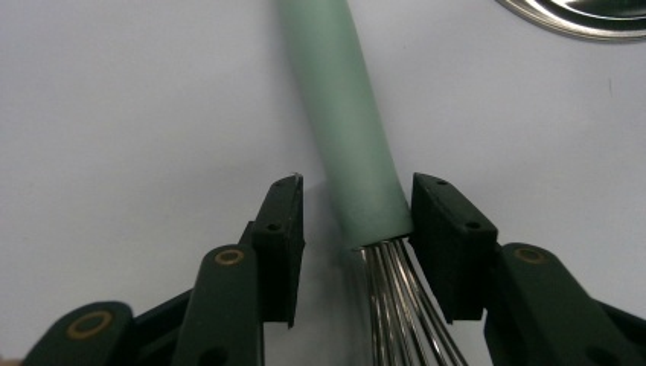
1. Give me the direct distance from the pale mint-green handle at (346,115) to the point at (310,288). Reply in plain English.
The real-world distance between the pale mint-green handle at (346,115) and the point at (310,288) is approximately 2.5 inches.
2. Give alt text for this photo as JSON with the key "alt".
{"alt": "A utensil with a green handle and metal wires between two black gripper fingers on a white surface"}
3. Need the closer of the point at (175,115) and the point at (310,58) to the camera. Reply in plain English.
In the comparison between the point at (175,115) and the point at (310,58), the closer to the camera is the point at (310,58).
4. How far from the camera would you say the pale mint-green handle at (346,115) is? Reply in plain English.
The distance from the camera to the pale mint-green handle at (346,115) is 3.5 inches.
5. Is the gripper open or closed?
The gripper is open.
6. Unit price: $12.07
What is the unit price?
$12.07
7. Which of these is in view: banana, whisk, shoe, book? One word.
Whisk
